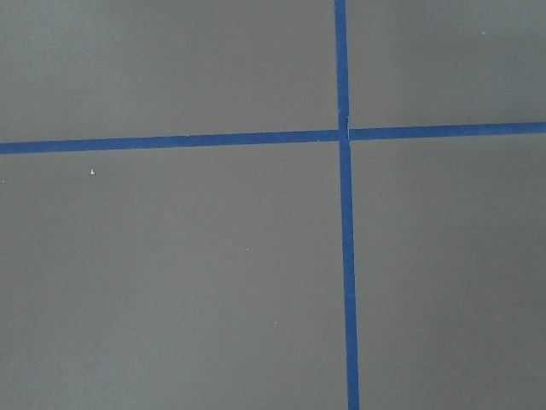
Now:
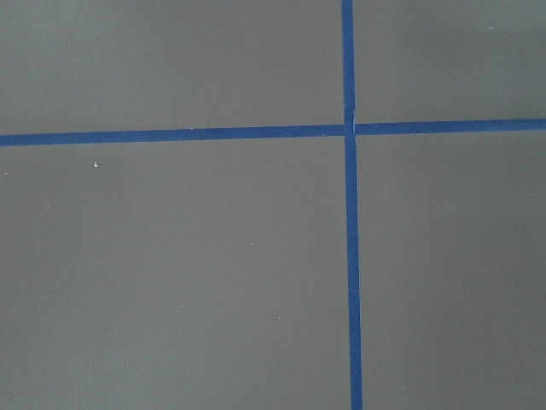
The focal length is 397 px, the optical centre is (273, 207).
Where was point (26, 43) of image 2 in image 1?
[22, 52]
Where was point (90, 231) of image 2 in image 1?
[87, 238]
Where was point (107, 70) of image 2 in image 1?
[102, 78]
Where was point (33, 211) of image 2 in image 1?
[31, 218]
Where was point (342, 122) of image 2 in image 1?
[336, 127]
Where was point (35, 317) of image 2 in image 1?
[33, 323]
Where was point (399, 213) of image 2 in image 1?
[394, 218]
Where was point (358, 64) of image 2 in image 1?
[352, 70]
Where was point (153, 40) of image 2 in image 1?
[149, 48]
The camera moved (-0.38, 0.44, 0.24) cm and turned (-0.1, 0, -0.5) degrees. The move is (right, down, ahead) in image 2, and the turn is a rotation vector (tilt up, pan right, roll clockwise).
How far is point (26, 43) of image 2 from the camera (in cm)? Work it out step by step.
Match in image 1: (22, 52)
Lens distortion: small
With the camera's turn undone = (22, 52) rotated by (0.1, 0, 0.5) degrees = (23, 49)
Parallax in y = 49 − 43 = 6 px, too small to triangulate
Depth ≈ 35.0 cm
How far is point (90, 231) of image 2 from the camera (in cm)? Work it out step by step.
Match in image 1: (87, 238)
Lens distortion: small
With the camera's turn undone = (87, 238) rotated by (0.1, 0, 0.5) degrees = (87, 236)
Parallax in y = 236 − 231 = 5 px, too small to triangulate
Depth ≈ 35.1 cm
